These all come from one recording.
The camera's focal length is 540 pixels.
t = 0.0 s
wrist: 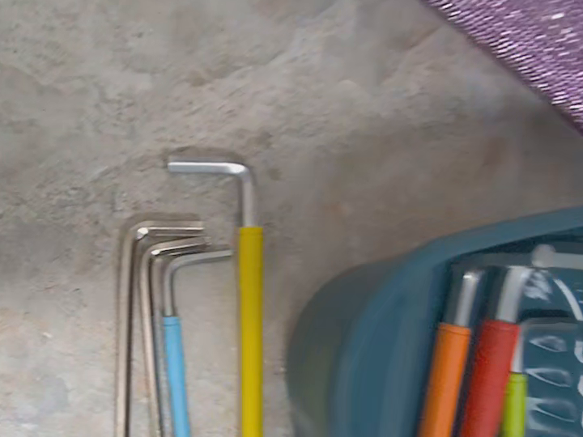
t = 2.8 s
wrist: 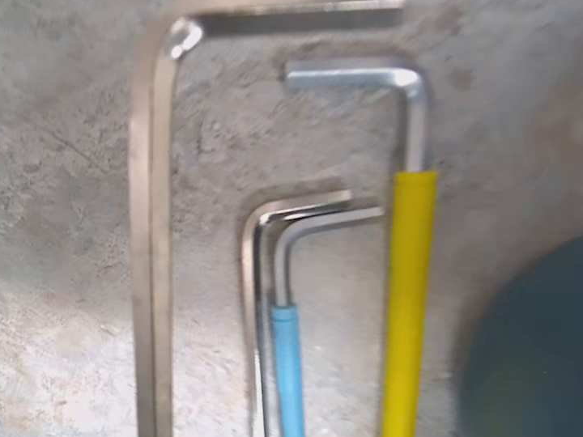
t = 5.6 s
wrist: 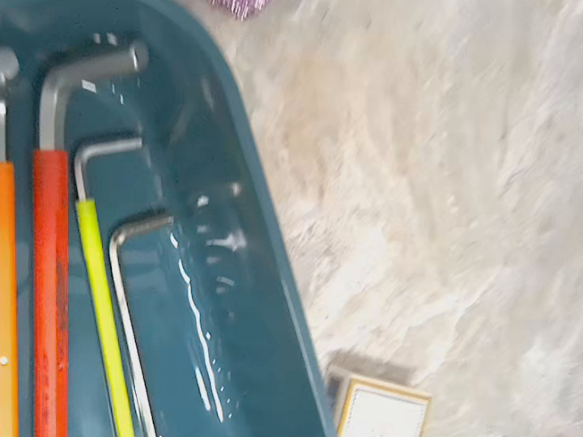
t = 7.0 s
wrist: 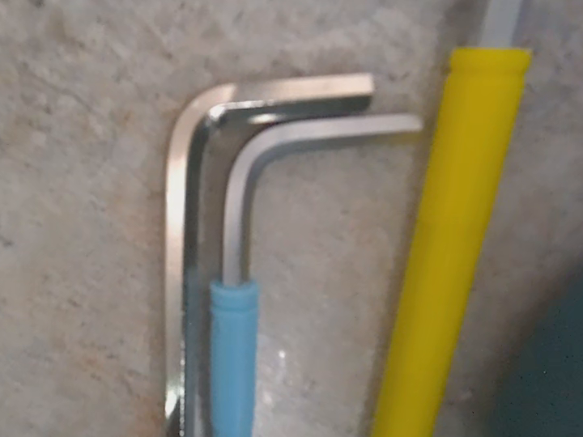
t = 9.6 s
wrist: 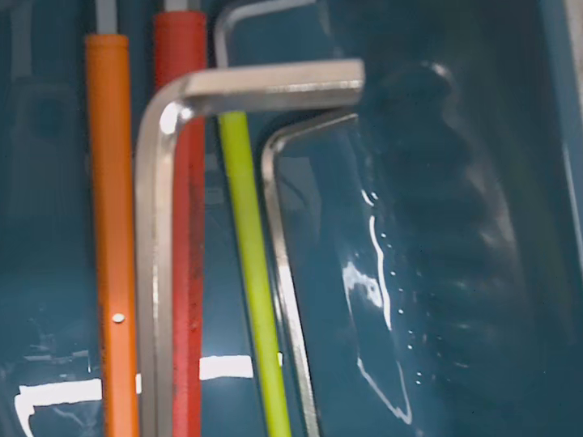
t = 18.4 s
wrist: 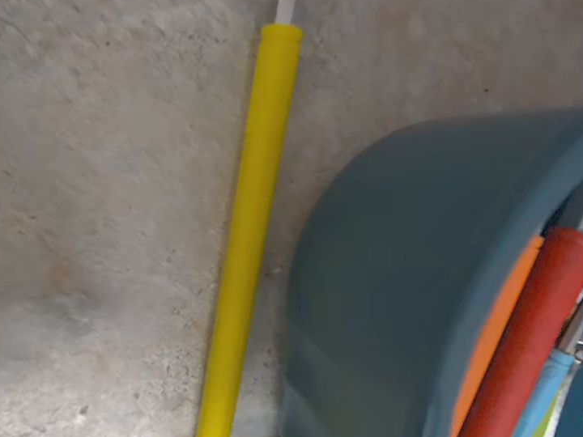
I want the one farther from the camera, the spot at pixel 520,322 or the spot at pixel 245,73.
The spot at pixel 520,322
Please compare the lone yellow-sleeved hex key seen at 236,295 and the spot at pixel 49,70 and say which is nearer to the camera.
The spot at pixel 49,70
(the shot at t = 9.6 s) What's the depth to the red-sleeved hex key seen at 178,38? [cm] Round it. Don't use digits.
Fourteen centimetres
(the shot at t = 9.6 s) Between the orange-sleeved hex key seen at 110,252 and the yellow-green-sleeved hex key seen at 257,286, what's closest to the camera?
The orange-sleeved hex key
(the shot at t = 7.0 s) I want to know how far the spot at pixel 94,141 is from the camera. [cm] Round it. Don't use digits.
Seven centimetres
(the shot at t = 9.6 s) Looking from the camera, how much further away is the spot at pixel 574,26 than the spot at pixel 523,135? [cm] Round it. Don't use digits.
Seven centimetres
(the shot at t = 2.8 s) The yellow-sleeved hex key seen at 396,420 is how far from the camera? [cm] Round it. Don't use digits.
Fifteen centimetres
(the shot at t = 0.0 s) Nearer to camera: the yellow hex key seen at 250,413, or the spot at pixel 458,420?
The yellow hex key seen at 250,413
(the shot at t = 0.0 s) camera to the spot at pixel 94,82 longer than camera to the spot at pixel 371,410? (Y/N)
N
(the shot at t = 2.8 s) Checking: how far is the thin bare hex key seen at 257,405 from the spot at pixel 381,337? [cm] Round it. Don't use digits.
Four centimetres
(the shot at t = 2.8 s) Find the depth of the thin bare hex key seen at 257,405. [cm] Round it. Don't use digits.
Fifteen centimetres
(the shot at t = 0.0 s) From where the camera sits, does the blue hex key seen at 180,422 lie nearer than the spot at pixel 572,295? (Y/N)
Y
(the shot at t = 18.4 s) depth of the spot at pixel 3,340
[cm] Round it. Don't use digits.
Eleven centimetres
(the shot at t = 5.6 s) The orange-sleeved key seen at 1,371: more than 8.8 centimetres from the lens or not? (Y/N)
Y
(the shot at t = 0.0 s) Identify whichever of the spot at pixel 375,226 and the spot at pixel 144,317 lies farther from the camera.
The spot at pixel 375,226
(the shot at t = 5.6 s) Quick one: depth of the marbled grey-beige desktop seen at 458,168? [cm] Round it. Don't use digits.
Thirty-four centimetres
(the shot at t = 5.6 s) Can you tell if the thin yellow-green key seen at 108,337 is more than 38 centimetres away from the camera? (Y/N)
N
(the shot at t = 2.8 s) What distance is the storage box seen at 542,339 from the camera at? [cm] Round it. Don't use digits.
Thirteen centimetres
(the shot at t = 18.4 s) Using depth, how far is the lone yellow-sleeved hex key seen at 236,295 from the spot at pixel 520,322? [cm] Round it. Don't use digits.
Nine centimetres
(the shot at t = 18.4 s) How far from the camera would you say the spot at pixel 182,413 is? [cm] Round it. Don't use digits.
Fourteen centimetres
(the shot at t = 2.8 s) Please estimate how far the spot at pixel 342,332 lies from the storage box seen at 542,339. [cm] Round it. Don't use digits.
Five centimetres
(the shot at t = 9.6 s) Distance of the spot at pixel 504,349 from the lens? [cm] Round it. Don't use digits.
Seventeen centimetres
